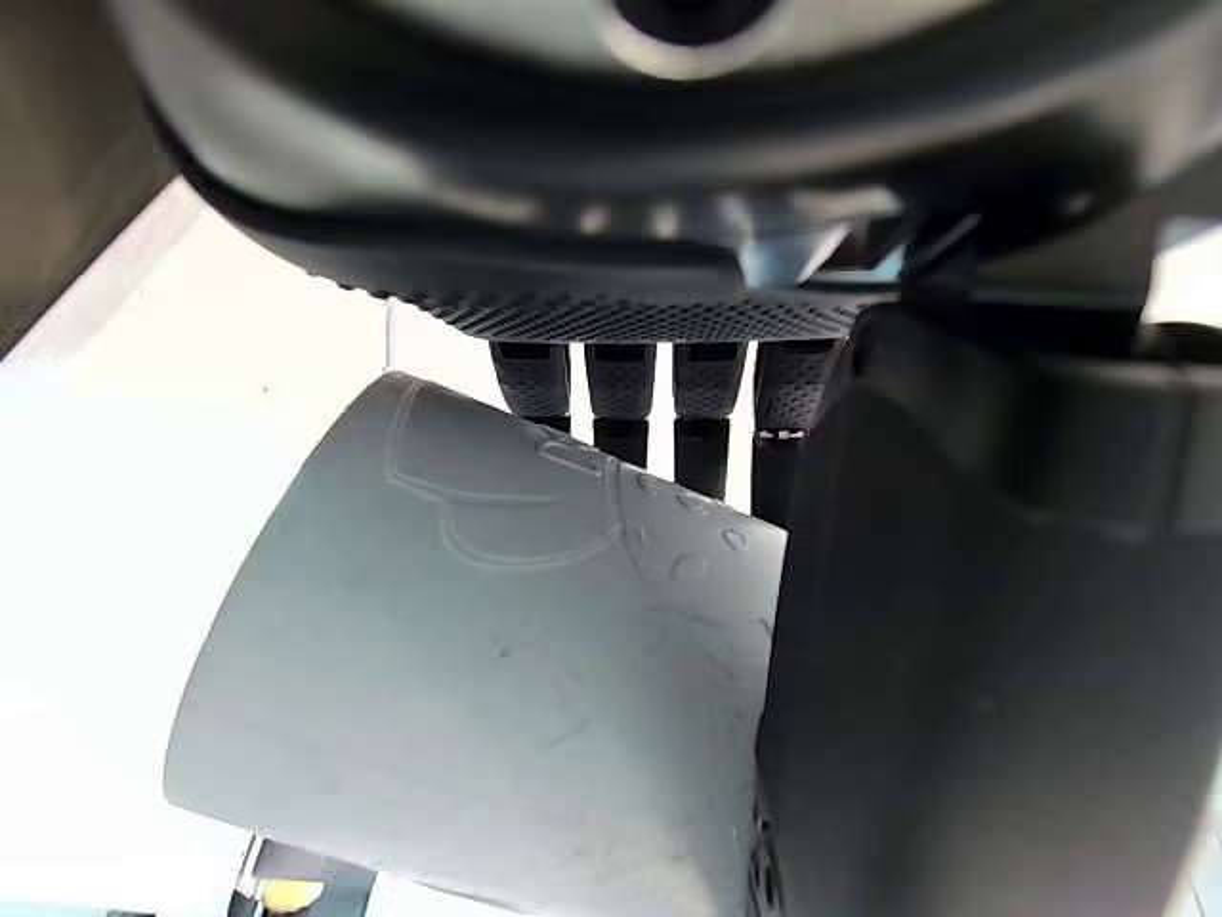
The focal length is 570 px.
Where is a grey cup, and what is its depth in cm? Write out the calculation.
Pixel: (499, 669)
Opposite edges: (240, 573), (752, 744)
Apparent size = √((752 - 240)² + (744 - 573)²) = 540 px
Physical size ≈ 6.3 cm
Distance = focal length · physical size / apparent size = 570 · 6.3 / 540 = 6.7 cm
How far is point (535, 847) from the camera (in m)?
0.066
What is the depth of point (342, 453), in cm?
7.2
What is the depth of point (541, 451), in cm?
8.1
